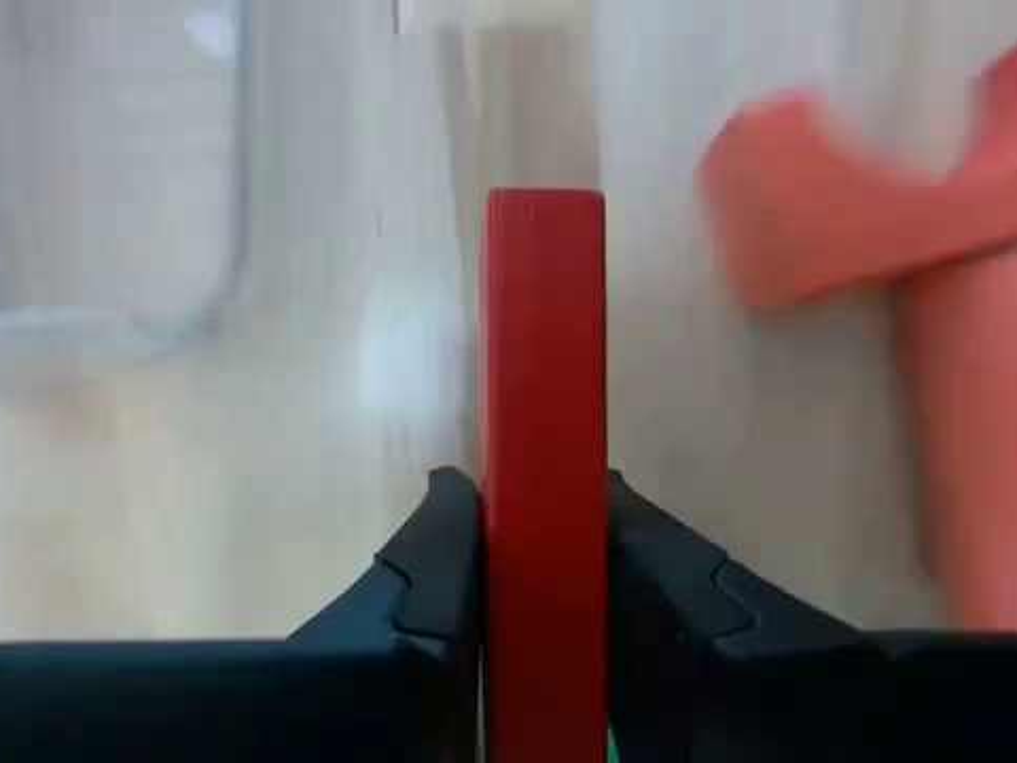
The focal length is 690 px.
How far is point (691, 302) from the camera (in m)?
0.13
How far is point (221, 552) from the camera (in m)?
0.14
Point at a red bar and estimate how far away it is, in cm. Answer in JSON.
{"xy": [547, 223], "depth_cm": 8.4}
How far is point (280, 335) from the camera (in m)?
0.14
